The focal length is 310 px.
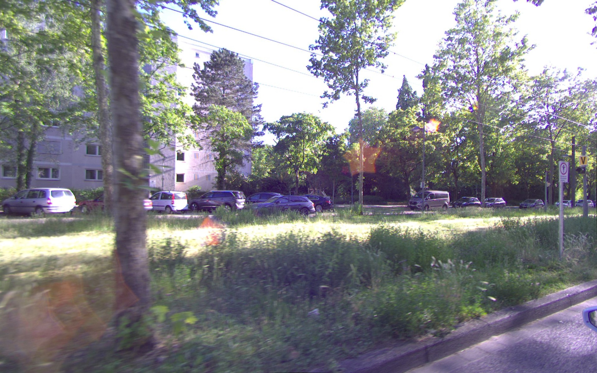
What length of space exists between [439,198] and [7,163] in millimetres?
39973

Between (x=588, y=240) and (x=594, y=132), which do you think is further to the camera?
(x=594, y=132)

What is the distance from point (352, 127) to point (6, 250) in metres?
76.1

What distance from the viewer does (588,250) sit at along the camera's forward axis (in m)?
6.73

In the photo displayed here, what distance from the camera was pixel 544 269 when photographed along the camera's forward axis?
5598 millimetres

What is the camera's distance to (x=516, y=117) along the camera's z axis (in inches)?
1216

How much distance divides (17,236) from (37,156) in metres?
32.1

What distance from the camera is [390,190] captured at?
50398 mm

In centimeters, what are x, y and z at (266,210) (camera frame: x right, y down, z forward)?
(-181, 110, 1623)

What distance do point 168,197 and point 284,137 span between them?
1334cm

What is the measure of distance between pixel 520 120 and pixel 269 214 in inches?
1224

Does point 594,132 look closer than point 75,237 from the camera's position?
No

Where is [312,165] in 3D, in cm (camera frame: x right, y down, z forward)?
(128, -242, 3291)

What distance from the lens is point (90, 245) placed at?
22.7 ft

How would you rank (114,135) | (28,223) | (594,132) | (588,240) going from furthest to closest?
(594,132)
(28,223)
(588,240)
(114,135)

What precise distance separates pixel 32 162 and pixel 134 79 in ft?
114

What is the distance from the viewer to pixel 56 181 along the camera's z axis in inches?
1318

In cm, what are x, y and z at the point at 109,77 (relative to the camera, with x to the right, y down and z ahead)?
(-146, -82, 233)

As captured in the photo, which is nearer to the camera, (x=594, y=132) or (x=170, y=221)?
(x=170, y=221)

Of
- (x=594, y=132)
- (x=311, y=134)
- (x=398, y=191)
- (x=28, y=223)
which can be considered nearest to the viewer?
(x=28, y=223)

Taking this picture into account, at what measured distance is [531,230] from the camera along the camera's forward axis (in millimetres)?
8496

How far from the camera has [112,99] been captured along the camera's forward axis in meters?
2.36

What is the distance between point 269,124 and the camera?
1211 inches
